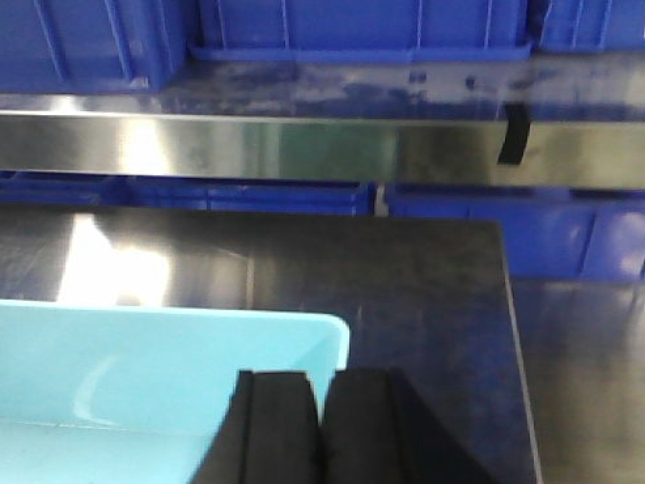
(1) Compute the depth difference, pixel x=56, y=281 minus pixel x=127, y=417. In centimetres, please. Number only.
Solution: 13.6
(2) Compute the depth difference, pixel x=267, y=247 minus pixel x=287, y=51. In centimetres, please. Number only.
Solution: -10.7
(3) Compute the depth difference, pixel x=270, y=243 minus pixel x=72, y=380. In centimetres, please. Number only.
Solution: 17.4
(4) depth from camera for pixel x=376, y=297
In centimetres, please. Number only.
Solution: 50.2
